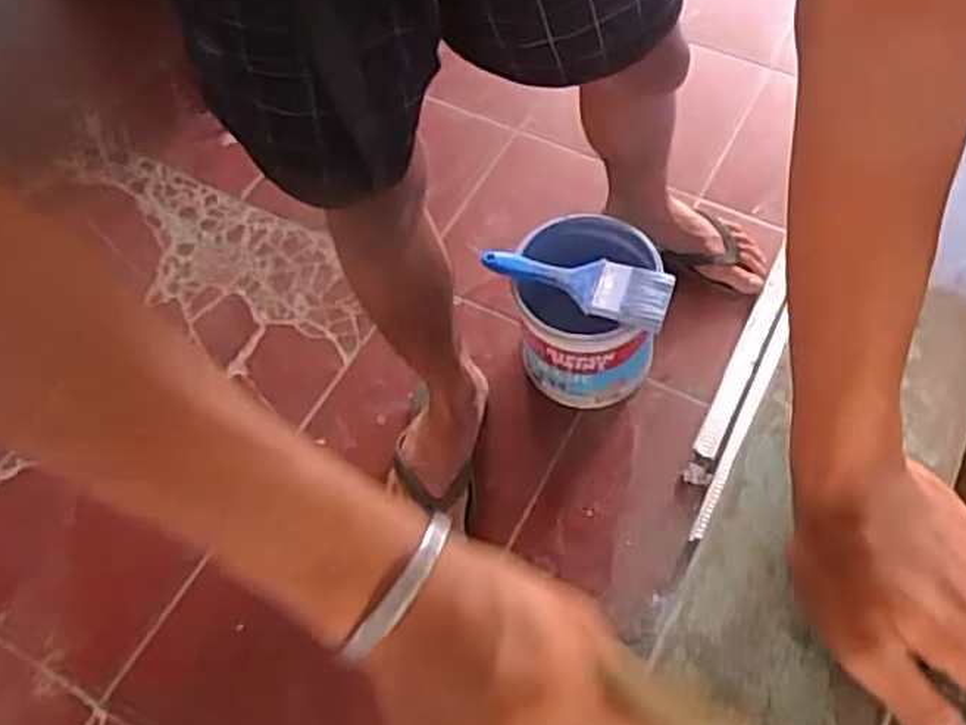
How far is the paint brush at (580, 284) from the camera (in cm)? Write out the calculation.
Edge pixels: (481, 255), (668, 307)
True span across the line of sight ≈ 22.5 cm
Apparent span = sqrt((668 - 481)^2 + (307 - 255)^2) = 194 px
Focal length ≈ 840 px
Depth = focal length * true span / apparent span = 840 * 22.5 / 194 = 97.4 cm
